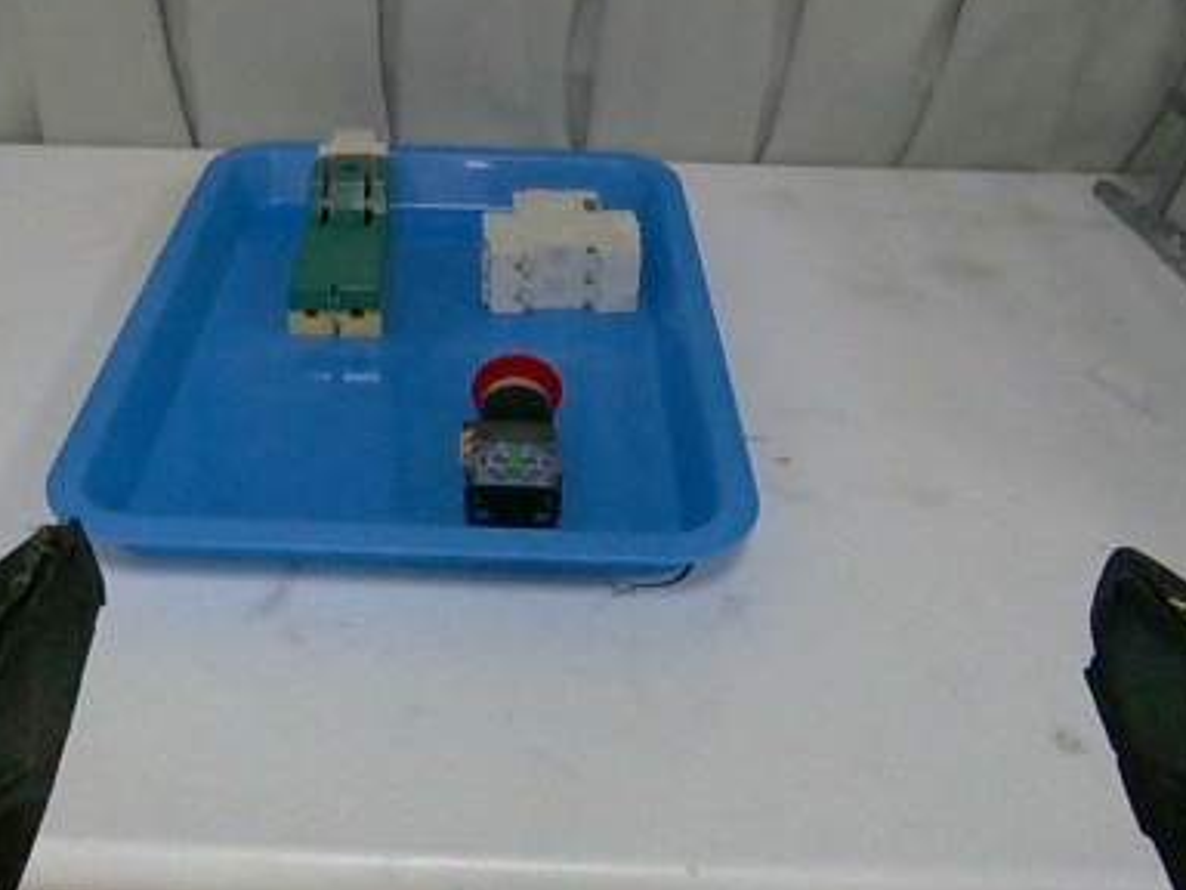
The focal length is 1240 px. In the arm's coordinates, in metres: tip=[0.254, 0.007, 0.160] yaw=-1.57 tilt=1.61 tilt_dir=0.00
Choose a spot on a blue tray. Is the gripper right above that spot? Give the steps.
Blue tray: pixel (233, 437)
Spot straight below the gripper: below the picture
Offset right in the picture ≈ -0.100 m
Offset up in the picture ≈ 0.355 m
Picture right, in the arm's axes = (cos(yaw), sin(yaw)) = (cos(-1.57), sin(-1.57)) = (0.001, -1.000)
Picture up, in the arm's axes = (-sin(yaw), cos(yaw)) = (1.000, 0.001)
Move = offset right × picture right + offset up × picture up = -0.100 × (0.001, -1.000) + 0.355 × (1.000, 0.001) = (0.355, 0.100) m
Goal = tip + move = (0.254, 0.007) + (0.355, 0.100) = (0.609, 0.107) m
Length of the move = √(0.355² + 0.100²) = 0.369 m
Lined up (within 0.02 m)? 0.369 ≥ 0.02, so no
